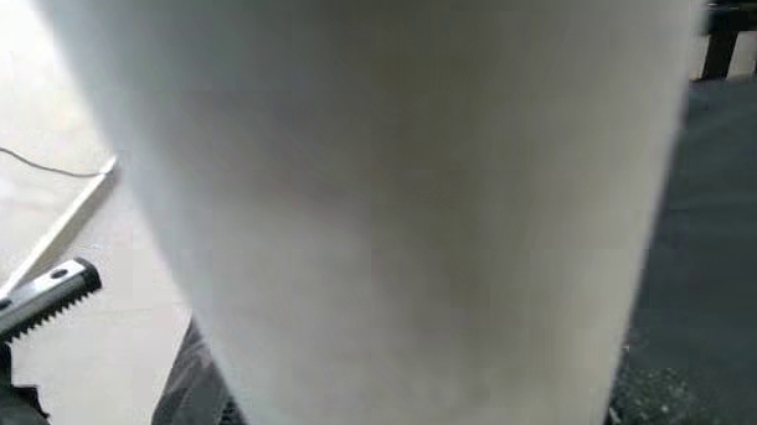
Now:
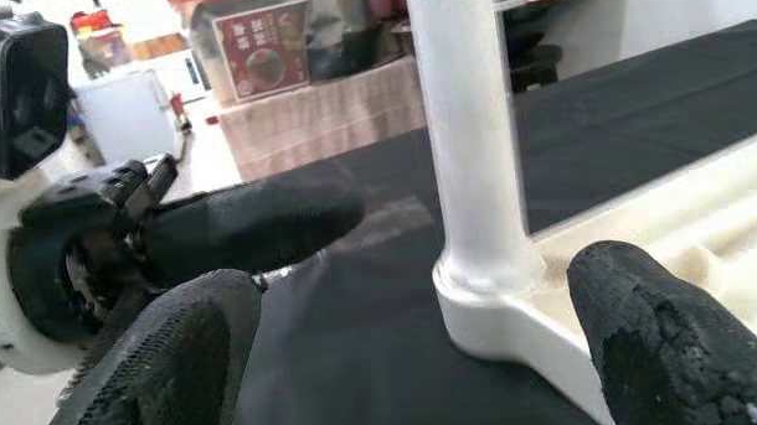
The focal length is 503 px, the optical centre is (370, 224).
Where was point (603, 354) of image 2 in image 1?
on the gripper
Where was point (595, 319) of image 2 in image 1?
on the gripper
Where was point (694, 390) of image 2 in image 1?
on the gripper
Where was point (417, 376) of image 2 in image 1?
out of view
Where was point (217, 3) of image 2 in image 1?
out of view
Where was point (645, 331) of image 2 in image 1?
on the gripper
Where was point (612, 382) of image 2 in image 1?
on the gripper
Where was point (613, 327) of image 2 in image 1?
on the gripper
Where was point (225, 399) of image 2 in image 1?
on the gripper
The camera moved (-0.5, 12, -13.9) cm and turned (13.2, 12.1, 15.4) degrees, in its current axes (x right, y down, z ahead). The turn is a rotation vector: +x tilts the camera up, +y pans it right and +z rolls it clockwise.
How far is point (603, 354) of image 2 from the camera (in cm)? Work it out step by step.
Same point in image 1: it moves with the camera, so can't triangulate
Depth by eye ≈ 8.5 cm
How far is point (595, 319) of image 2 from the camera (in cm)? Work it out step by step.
Same point in image 1: it moves with the camera, so can't triangulate
Depth by eye ≈ 8.9 cm
